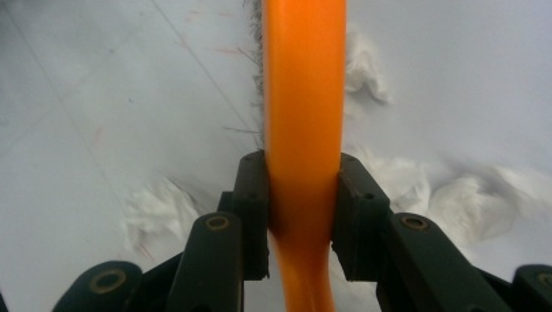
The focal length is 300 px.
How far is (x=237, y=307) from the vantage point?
0.048m

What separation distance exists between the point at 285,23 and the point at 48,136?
19.7cm

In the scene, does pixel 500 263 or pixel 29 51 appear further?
pixel 29 51

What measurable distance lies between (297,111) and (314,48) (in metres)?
0.017

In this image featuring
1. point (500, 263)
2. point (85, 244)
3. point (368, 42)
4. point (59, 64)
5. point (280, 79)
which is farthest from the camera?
point (59, 64)

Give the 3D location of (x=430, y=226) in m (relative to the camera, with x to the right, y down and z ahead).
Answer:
(0.037, 0.017, 0.070)

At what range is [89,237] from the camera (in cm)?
18.1

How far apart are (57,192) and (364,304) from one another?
0.648 feet

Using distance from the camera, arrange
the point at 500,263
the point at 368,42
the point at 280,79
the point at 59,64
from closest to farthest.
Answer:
the point at 280,79
the point at 500,263
the point at 368,42
the point at 59,64

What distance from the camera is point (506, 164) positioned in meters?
0.135

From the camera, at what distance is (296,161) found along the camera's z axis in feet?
0.284

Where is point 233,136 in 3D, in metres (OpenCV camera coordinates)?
(-0.024, -0.011, 0.167)

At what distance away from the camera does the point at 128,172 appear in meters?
0.180

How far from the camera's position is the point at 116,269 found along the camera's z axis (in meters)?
0.059

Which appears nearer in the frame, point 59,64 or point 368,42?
point 368,42

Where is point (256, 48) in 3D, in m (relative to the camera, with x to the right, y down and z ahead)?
(-0.011, -0.062, 0.170)

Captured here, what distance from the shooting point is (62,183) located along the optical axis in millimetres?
190

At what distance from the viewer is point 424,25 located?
15.0 cm

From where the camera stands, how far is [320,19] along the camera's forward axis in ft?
0.261

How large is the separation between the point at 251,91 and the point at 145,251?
11.2cm

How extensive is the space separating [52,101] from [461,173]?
0.826ft

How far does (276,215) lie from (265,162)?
1.9cm
